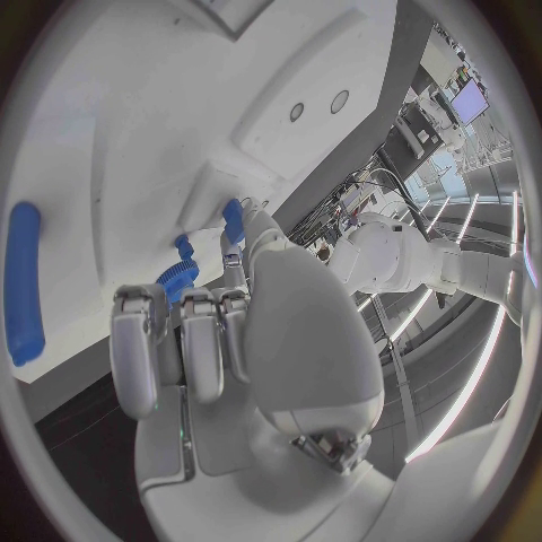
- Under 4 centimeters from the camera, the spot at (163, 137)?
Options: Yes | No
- No
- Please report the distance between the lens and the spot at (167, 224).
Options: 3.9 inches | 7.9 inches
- 3.9 inches
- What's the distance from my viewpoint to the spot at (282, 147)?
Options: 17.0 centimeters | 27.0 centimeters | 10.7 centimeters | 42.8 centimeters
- 10.7 centimeters
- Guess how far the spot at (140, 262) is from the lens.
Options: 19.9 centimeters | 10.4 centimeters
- 10.4 centimeters
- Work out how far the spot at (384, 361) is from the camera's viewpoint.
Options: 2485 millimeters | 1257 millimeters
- 2485 millimeters
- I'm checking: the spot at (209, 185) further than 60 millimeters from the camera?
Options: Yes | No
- Yes
